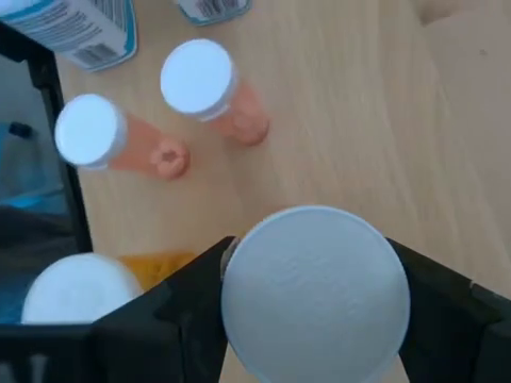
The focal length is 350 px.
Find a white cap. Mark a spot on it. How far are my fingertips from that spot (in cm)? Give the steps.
Where the fingertips would meet: pixel (311, 248), depth ≈ 10.9 cm
White cap: pixel (86, 285), depth ≈ 11.7 cm
Ahead = object depth − fingertip depth = 11.7 − 10.9 = 0.8 cm
Right of the fingertips ≈ -7.6 cm
Down from the fingertips ≈ 1.4 cm
Total distance = √(ahead² + right² + down²) = √(0.8² + (-7.6)² + 1.4²) = 7.8 cm
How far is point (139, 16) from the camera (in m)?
0.197
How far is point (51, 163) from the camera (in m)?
1.231
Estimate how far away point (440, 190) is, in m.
0.155
